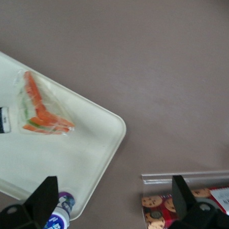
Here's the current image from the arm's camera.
Prompt: How far must the jaws travel forward to reach the level of the cookie box at (x=218, y=199)?
(1) 10.9 centimetres
(2) 21.3 centimetres
Response: (2) 21.3 centimetres

Prompt: The cookie box at (x=218, y=199) sideways from the fingers: how far?
(1) 18.6 centimetres to the left
(2) 18.6 centimetres to the right
Response: (2) 18.6 centimetres to the right

Prompt: Up-down offset from the TCP line to the cookie box at (x=218, y=199), per the wrist camera?
(1) 15.3 centimetres up
(2) 15.3 centimetres down
Response: (2) 15.3 centimetres down

